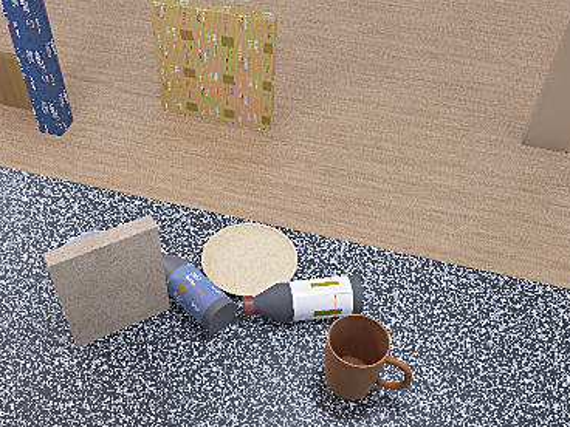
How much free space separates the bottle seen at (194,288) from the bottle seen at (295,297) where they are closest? About 1.0 cm
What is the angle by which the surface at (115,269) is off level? About 90 deg
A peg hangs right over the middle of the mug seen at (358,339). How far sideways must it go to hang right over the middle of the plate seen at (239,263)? About 24.8 cm
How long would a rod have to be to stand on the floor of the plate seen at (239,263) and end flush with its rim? About 1.1 cm
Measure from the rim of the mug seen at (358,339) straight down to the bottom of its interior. About 9.1 cm
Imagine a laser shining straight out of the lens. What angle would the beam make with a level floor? About 45 deg
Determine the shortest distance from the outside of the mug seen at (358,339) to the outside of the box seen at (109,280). About 24.2 cm
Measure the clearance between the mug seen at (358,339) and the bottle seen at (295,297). About 5.4 cm
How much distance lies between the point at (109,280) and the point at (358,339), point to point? About 34.5 cm
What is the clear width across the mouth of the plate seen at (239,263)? About 14.5 cm
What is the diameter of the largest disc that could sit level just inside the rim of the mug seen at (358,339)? About 7.6 cm
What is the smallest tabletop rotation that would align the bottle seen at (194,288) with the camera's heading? About 48 deg
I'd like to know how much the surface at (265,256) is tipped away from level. About 0 deg
